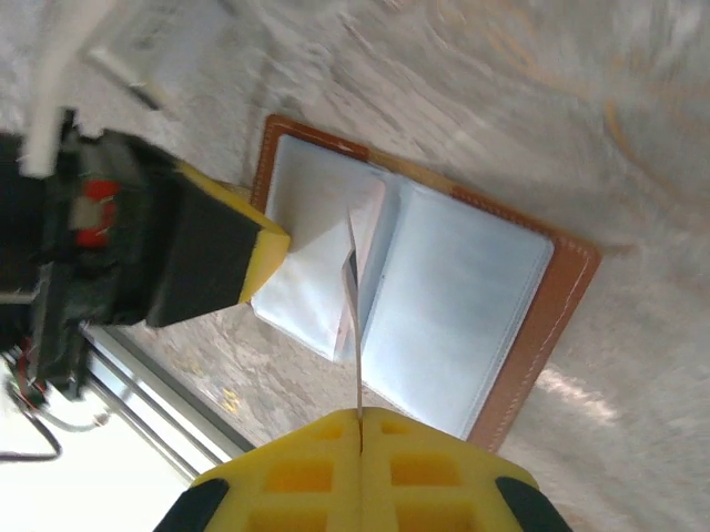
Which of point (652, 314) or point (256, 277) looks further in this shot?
point (256, 277)

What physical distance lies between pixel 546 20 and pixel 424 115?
5.2 centimetres

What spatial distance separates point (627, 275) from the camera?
0.498 ft

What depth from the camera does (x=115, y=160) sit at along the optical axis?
5.35 inches

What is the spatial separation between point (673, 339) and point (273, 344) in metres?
0.187

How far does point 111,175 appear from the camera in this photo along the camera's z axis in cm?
12.3

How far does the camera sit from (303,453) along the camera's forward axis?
0.072m

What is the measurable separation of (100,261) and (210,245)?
0.145ft

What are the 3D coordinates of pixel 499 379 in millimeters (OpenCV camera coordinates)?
(58, 45, 173)

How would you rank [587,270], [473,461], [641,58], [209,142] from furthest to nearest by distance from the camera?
1. [209,142]
2. [587,270]
3. [641,58]
4. [473,461]

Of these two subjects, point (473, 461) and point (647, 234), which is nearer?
point (473, 461)

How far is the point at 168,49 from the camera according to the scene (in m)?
0.132

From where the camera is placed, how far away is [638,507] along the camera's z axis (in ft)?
0.555

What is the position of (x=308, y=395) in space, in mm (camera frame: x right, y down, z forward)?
(-27, 72, 244)

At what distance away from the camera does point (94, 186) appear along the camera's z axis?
0.387ft

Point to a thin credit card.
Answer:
[356,333]

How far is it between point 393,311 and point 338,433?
111 millimetres

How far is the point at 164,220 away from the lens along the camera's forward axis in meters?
0.156
